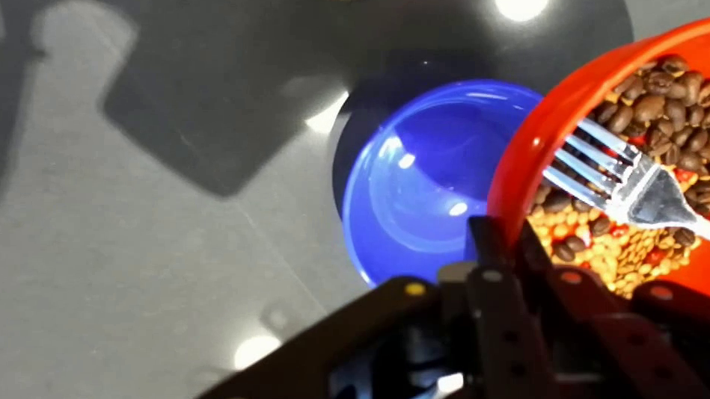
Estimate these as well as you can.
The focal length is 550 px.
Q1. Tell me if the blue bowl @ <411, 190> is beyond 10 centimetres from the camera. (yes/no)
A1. Yes

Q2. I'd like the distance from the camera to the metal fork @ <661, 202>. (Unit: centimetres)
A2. 18.3 centimetres

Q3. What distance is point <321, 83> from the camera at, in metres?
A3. 0.300 metres

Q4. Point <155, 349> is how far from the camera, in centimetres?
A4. 35.2 centimetres

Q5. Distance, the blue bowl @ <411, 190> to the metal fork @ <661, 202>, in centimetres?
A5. 16.4 centimetres

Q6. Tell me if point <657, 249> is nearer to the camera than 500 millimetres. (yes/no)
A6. Yes

